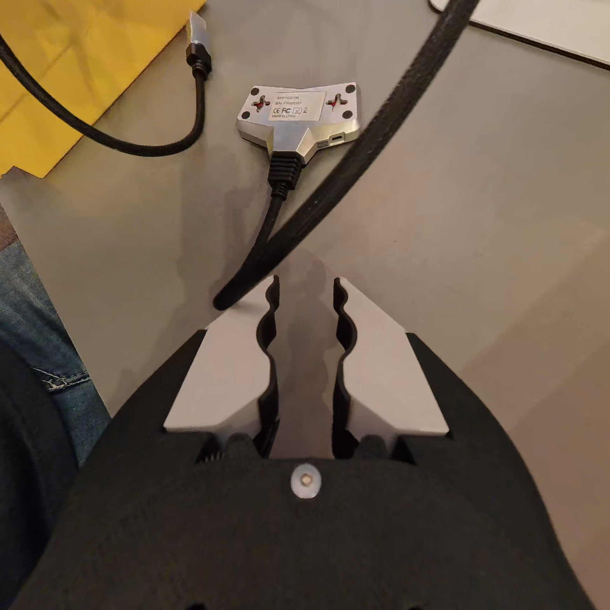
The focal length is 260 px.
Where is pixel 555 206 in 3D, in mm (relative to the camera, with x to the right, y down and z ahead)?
(151, -60, 154)

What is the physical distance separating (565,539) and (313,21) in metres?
0.41

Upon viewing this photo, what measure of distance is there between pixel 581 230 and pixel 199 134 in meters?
0.30

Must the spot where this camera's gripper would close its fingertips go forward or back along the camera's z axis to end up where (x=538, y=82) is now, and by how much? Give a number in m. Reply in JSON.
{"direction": "forward", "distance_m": 0.020}

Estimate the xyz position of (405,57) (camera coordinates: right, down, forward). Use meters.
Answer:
(0.079, -0.196, 0.202)

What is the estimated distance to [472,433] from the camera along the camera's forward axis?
0.06 meters

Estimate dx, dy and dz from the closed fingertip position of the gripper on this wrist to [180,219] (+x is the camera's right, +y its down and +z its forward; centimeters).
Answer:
(-10.9, -6.0, 7.1)

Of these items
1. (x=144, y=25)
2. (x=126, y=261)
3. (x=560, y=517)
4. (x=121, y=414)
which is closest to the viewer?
(x=121, y=414)

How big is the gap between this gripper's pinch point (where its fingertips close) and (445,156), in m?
0.13

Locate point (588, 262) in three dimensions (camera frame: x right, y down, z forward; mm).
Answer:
(160, -24, 144)

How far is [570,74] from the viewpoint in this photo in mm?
168

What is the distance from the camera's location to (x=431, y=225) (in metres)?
0.17

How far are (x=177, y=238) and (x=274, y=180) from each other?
0.324 ft

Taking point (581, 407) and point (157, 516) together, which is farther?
point (581, 407)

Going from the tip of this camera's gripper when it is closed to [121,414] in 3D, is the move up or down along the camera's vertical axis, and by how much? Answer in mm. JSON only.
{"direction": "down", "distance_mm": 43}

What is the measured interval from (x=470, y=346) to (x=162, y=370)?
15.7cm

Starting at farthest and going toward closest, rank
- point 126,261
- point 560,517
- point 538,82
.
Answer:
point 126,261, point 538,82, point 560,517

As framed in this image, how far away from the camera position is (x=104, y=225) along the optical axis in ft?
0.81

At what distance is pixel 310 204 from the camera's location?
10.8cm

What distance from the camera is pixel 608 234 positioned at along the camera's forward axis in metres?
0.14

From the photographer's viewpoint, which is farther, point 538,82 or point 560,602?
point 538,82

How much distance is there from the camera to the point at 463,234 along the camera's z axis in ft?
0.54

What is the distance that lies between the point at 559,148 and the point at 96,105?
40.8 centimetres

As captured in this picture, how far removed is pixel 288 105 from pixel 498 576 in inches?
10.06

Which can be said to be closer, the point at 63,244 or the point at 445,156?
the point at 445,156

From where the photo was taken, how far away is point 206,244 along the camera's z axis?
21.2cm

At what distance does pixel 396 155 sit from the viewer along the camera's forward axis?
0.613ft
